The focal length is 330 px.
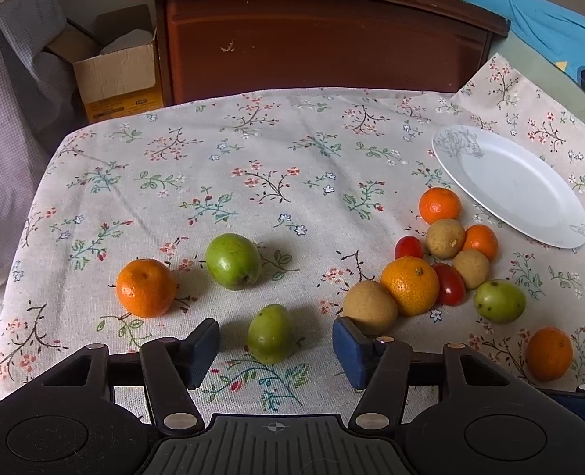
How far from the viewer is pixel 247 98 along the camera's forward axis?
0.352m

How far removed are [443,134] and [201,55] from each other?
28.1 cm

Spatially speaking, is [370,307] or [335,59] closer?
[370,307]

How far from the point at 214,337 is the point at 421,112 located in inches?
15.53

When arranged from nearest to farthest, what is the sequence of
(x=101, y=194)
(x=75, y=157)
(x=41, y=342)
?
(x=41, y=342) → (x=101, y=194) → (x=75, y=157)

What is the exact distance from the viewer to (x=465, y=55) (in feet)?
1.246

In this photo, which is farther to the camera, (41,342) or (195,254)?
(195,254)

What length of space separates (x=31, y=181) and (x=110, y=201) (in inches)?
10.86

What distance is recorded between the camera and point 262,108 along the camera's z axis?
0.342 meters

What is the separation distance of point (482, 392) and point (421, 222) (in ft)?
0.627

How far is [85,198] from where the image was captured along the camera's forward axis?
230 millimetres

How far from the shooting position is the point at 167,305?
0.538 ft

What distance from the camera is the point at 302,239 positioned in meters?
0.221

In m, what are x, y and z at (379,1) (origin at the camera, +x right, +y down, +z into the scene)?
(0.105, -0.276, 0.301)

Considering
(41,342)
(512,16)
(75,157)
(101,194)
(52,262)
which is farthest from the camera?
(512,16)

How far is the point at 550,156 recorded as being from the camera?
1.077ft

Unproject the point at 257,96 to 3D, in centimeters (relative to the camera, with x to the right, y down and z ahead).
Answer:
(-3.9, -16.5, 35.7)

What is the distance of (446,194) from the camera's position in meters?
0.228

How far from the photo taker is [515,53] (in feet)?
1.128

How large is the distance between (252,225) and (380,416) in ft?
0.580

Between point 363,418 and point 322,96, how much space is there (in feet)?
1.233

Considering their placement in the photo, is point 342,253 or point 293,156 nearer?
point 342,253

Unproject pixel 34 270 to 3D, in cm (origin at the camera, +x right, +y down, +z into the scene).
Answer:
(-17.8, 2.2, 17.4)
